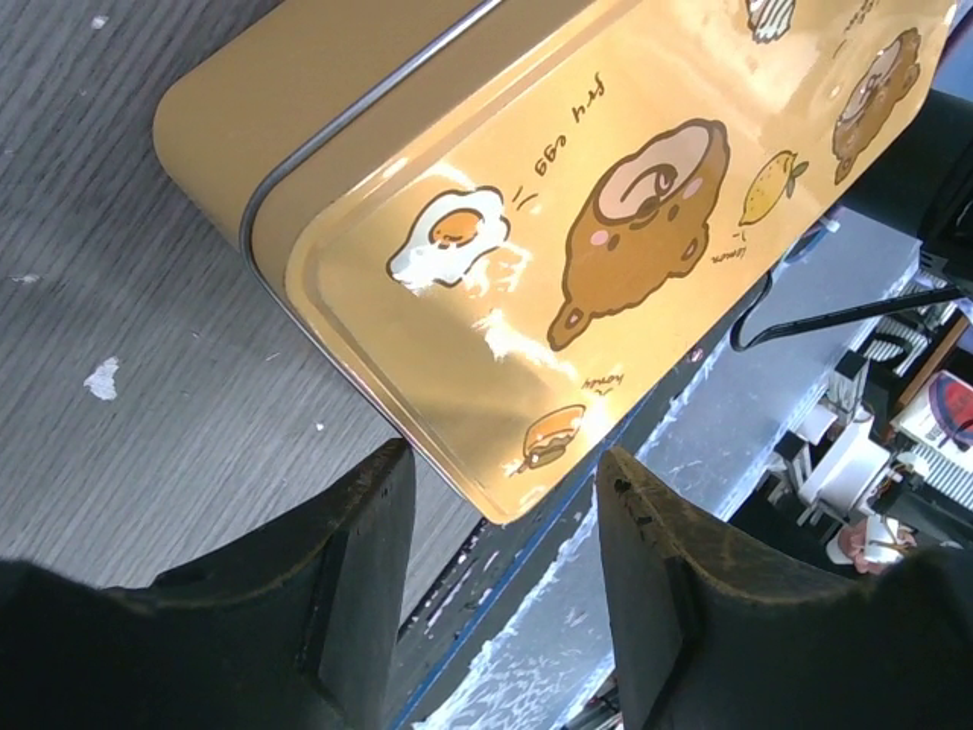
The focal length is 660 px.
Are the gripper fingertips closer than 10 cm to the gold tin located at column 573, row 158?
A. Yes B. No
A
